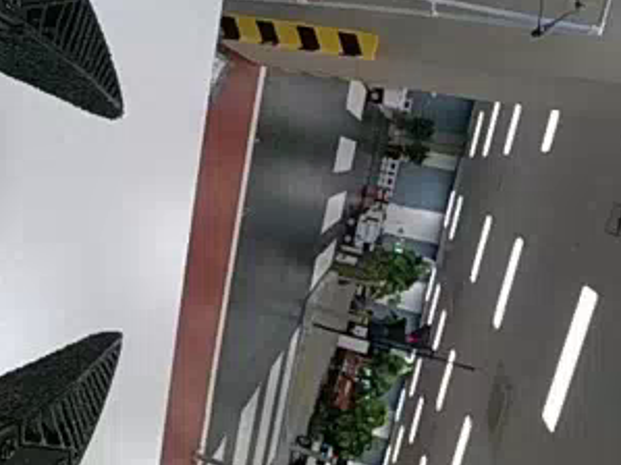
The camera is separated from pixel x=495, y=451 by 521.1cm.
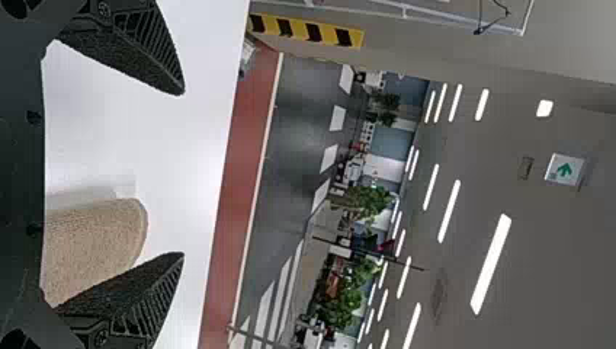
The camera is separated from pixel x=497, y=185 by 420.3cm.
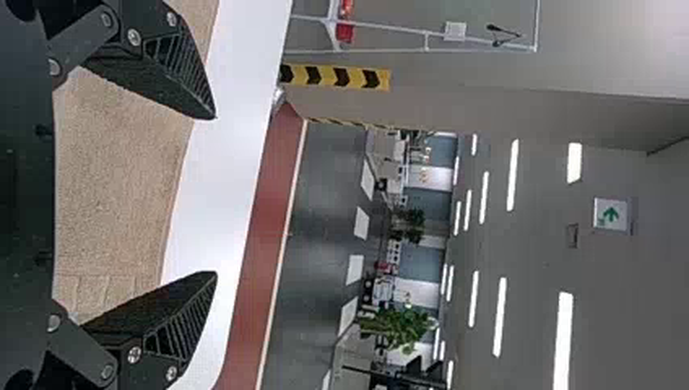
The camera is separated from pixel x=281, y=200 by 302.4cm.
